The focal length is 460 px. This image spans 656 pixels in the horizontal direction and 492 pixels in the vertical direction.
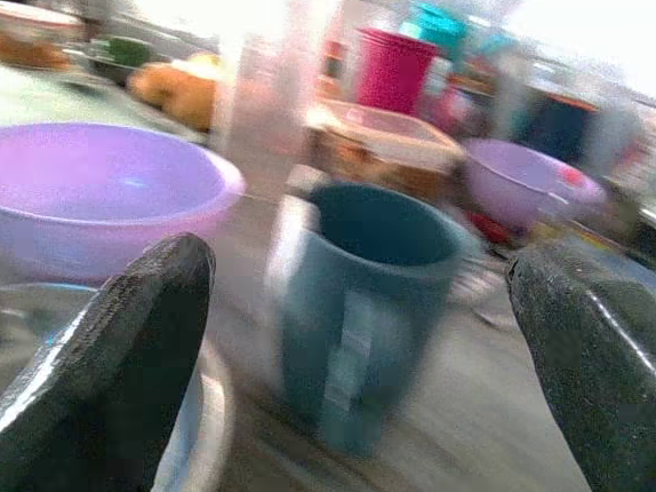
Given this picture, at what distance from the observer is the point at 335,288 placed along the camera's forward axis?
0.520 ft

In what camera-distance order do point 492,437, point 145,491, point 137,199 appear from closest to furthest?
point 145,491, point 492,437, point 137,199

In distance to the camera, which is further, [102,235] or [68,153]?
[68,153]

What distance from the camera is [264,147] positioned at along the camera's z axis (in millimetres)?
380

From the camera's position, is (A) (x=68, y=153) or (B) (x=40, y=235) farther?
(A) (x=68, y=153)

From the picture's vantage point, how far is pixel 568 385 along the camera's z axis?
7.6cm

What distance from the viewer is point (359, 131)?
16.62 inches

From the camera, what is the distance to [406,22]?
2.160ft

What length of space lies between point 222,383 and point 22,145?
199 millimetres

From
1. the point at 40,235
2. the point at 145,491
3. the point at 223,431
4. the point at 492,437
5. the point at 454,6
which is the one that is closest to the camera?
the point at 145,491

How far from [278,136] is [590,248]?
1.066 feet

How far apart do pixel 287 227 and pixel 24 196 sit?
0.600 feet

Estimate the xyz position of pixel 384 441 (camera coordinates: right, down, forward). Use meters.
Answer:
(0.025, 0.086, 0.205)

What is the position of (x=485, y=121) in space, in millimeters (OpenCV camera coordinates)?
(211, -167, 611)

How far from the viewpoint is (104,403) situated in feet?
0.19

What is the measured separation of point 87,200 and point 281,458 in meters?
0.20

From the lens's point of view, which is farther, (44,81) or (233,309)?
(44,81)

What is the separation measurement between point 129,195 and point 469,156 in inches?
13.10

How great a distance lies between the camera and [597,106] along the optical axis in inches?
21.23

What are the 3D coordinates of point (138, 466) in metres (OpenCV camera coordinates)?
(-0.028, 0.032, 0.067)

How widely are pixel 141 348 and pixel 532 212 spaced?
433 mm

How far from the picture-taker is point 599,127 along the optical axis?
21.36 inches

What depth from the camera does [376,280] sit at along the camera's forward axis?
15.0 cm
